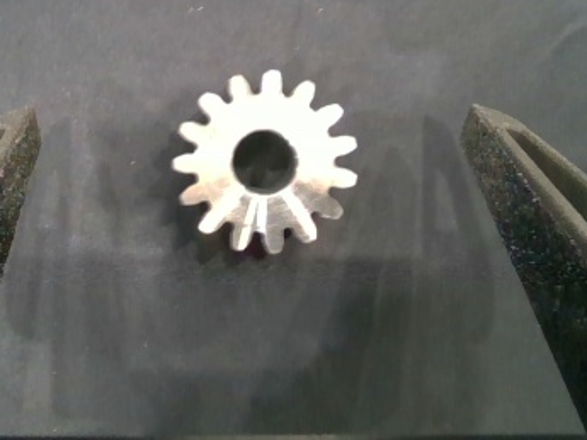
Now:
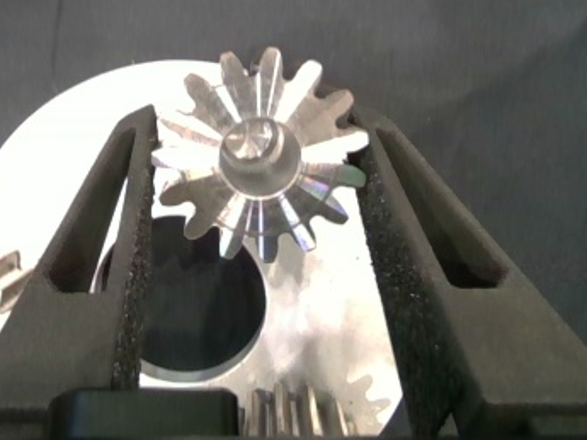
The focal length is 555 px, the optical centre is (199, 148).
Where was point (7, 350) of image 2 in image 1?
on the gripper
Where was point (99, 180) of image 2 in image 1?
on the gripper
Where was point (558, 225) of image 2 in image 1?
out of view
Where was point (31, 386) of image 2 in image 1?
on the gripper
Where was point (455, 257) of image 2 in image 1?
on the gripper
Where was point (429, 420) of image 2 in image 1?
on the gripper
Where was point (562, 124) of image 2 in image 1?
out of view
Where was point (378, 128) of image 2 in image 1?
on the gripper
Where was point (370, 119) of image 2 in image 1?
on the gripper
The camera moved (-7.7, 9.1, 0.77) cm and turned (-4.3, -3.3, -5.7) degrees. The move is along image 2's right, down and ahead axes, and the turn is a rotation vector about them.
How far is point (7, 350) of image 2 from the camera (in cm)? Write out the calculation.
Same point in image 1: it moves with the camera, so can't triangulate
Depth by eye ~ 6.9 cm
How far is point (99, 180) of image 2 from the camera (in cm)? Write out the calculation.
Same point in image 1: it moves with the camera, so can't triangulate
Depth by eye ~ 9.7 cm
